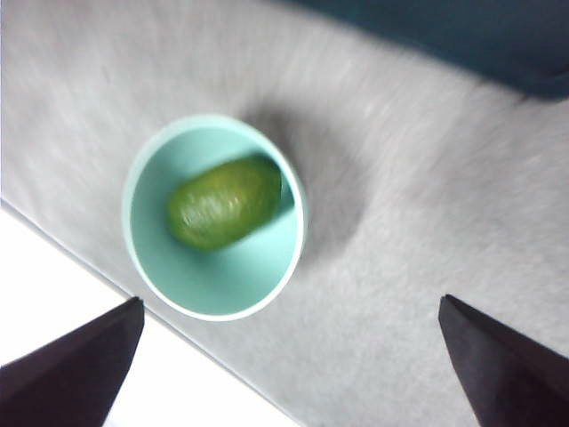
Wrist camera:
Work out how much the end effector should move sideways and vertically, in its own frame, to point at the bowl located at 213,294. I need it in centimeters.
left 5.0 cm and down 6.9 cm
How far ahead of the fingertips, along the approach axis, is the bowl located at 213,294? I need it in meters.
0.115 m
